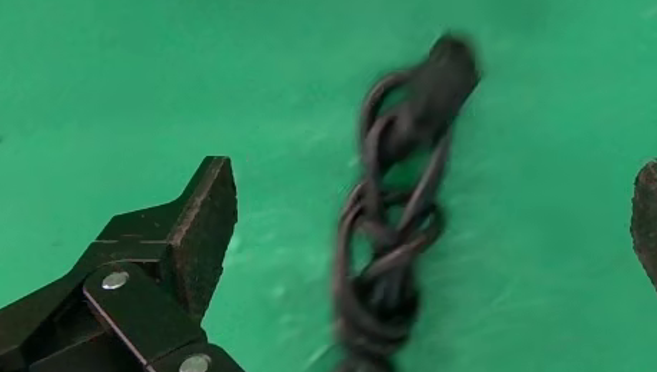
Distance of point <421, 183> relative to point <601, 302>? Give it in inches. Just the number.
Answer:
4.0
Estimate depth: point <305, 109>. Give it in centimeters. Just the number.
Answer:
27.4
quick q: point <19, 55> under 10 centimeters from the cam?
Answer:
no
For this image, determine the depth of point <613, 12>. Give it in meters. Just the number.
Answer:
0.244
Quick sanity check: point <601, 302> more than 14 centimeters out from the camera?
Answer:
yes
